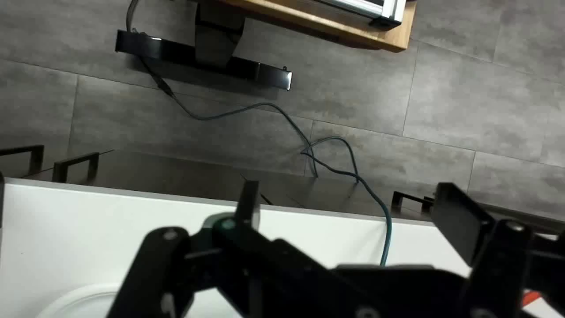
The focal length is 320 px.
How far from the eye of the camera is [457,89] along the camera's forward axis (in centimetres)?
157.4

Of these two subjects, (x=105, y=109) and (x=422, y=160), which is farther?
(x=422, y=160)

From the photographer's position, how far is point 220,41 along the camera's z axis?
1.040 metres

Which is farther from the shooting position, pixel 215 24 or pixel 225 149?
pixel 225 149

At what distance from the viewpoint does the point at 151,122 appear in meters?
1.250

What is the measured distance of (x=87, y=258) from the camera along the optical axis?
17.71 inches

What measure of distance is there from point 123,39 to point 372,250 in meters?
1.068

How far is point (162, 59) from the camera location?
1162 mm

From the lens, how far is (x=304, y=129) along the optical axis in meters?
1.406

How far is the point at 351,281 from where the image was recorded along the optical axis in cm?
8.6

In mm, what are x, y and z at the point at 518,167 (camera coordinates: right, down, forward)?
(1238, 39, 1713)

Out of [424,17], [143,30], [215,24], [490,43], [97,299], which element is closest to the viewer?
[97,299]

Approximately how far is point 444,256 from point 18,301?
2.246 ft

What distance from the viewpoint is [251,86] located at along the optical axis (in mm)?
1333

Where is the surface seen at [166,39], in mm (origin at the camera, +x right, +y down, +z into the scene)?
(-423, -432, 1163)

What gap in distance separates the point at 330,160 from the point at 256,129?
36.2 cm

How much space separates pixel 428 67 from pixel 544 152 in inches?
33.72

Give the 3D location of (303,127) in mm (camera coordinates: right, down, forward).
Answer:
(82, -143, 1404)

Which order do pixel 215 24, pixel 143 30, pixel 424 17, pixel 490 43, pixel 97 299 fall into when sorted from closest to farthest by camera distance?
pixel 97 299 → pixel 215 24 → pixel 143 30 → pixel 424 17 → pixel 490 43

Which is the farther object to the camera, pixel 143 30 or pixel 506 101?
pixel 506 101

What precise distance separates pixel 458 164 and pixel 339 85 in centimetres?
74.4

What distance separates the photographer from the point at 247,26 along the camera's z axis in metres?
1.300
